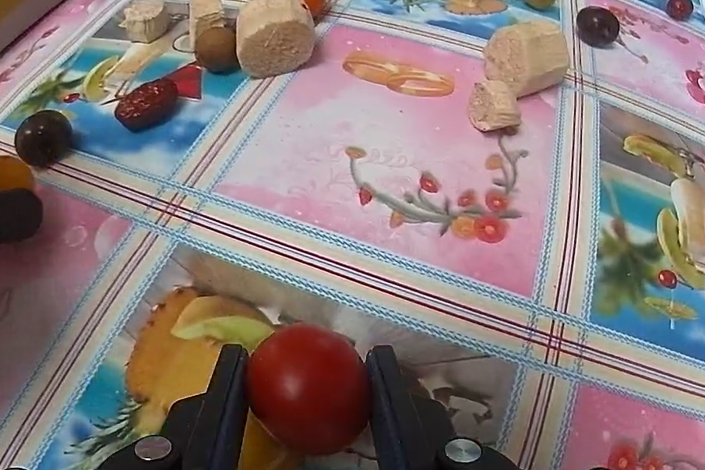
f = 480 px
The red tomato near 307,383 is at a depth of 0.100 meters.
Seen from the camera, the red date lies at a depth of 0.197 meters.
The red tomato near 307,383 measures 0.027 meters across.
